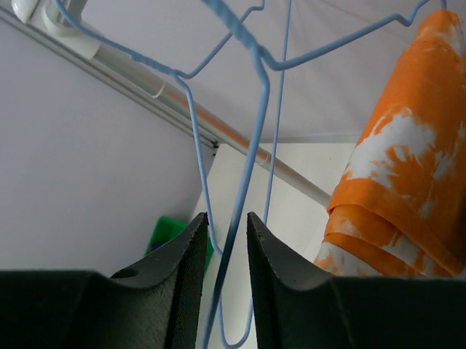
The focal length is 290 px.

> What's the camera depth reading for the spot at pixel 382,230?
Its depth is about 184 millimetres.
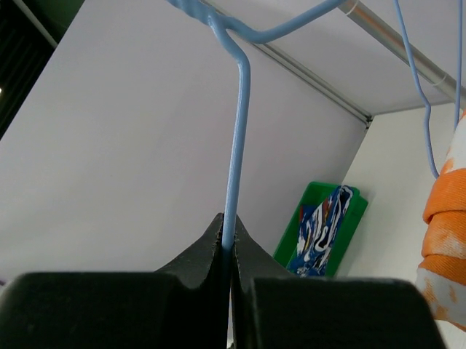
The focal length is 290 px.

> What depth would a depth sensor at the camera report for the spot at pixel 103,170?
It's 808 millimetres away.
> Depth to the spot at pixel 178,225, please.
Looks like 875 millimetres.
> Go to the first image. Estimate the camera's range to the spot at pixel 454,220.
I'd estimate 206 millimetres.
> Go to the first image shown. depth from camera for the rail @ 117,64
Depth: 258 millimetres.
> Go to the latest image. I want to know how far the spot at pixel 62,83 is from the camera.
That's 763 millimetres.
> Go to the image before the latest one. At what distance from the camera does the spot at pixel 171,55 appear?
575 millimetres, roughly.
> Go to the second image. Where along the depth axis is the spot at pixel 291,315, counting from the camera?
31 millimetres.
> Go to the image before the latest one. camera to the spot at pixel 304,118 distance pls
It's about 633 millimetres away.
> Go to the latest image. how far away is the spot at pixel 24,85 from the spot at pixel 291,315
It's about 3304 millimetres.
